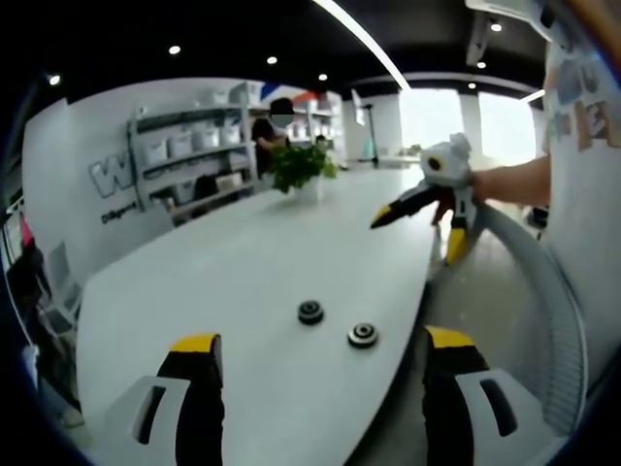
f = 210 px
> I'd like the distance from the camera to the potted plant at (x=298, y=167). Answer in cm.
approximately 88.8 centimeters
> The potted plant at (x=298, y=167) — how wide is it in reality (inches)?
approximately 11.8 inches
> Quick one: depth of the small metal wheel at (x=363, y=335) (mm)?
approximately 263 millimeters
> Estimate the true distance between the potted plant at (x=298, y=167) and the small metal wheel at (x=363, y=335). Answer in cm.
approximately 79.0 centimeters
